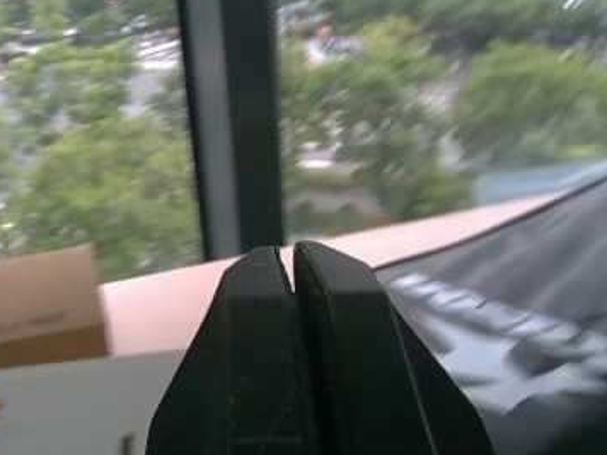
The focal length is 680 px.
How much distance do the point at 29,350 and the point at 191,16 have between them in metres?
0.415

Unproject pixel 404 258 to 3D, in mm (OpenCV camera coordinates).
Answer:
(59, 19, 409)

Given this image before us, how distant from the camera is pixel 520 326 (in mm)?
344

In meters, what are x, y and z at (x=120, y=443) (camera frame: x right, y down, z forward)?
(-0.046, 0.055, 0.165)

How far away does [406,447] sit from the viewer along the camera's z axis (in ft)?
0.204

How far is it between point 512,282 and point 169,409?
1.094 ft

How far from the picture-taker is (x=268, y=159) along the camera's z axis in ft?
2.130

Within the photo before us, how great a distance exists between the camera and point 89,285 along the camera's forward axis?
0.918 ft

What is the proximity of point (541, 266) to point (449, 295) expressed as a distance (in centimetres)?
5.9

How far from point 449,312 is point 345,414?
0.302m

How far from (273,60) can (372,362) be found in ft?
1.844

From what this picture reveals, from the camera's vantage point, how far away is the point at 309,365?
72 millimetres

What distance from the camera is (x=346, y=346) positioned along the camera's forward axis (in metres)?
0.070

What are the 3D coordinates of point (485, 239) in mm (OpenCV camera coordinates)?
(108, 8, 420)

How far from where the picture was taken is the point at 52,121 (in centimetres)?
99.4

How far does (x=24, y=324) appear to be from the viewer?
25.9 centimetres

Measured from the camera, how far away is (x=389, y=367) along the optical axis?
0.069m
